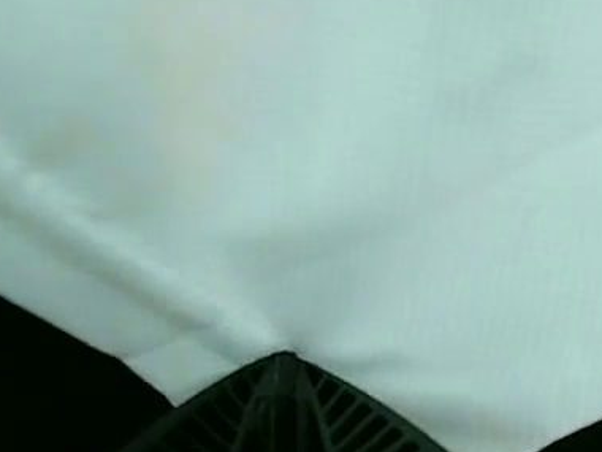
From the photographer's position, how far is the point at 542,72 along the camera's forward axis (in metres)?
0.14

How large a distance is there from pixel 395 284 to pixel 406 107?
39 millimetres

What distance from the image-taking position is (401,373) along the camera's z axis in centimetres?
16.1

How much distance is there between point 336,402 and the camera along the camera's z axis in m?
0.13

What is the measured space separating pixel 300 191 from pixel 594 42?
0.06 m

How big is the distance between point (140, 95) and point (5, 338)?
0.171 feet

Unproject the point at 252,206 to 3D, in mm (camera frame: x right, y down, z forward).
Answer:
(-10, -4, 147)

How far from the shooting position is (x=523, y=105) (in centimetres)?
14.2

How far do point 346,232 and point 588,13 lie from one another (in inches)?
2.41

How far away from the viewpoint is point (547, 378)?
0.530 ft

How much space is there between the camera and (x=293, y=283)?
0.15 meters

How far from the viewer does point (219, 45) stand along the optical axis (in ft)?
0.44

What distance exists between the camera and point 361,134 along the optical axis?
14.2 centimetres

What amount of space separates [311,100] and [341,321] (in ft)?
0.16

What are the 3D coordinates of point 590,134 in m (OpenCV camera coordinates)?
(0.060, -0.019, 0.147)

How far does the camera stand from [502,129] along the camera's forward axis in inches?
5.68

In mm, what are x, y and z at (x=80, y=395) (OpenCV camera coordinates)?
(-44, 34, 147)
